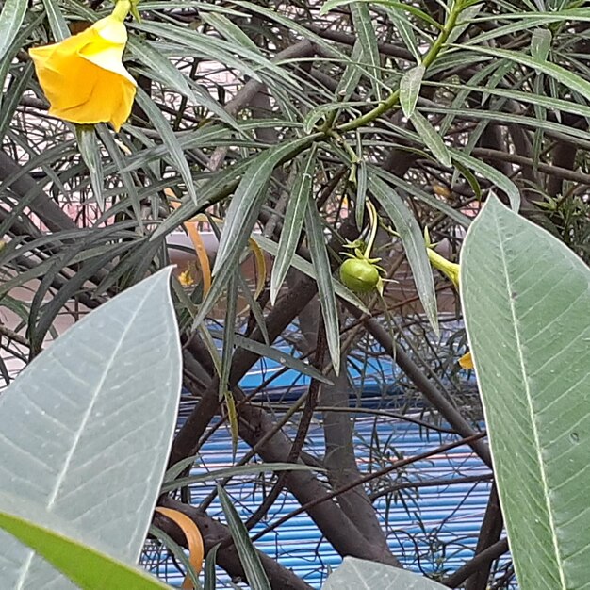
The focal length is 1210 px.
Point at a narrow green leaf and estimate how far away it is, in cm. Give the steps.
Position in the image: (245, 215)
Endpoints: (194, 322), (286, 141)
Size in the image = sqrt((286 - 194)^2 + (322 - 141)^2) = 203 px
Actual size: about 10.5 cm
Depth = focal length * actual size / size in the image = 1210 * 10.5 / 203 = 62.6 cm
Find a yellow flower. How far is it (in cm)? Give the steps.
Position in the image: (88, 74)
Endpoints: (87, 28), (90, 123)
Size in the image = sqrt((90 - 87)^2 + (123 - 28)^2) = 95 px
Actual size: about 4.3 cm
Depth = focal length * actual size / size in the image = 1210 * 4.3 / 95 = 54.8 cm
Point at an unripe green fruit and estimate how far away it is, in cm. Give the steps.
Position in the image: (359, 275)
Endpoints: (341, 266), (378, 284)
Size in the image = sqrt((378 - 341)^2 + (284 - 266)^2) = 41 px
Actual size: about 2.3 cm
Depth = focal length * actual size / size in the image = 1210 * 2.3 / 41 = 67.9 cm
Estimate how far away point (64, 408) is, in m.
0.386
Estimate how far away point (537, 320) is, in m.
0.384
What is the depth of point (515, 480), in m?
0.362
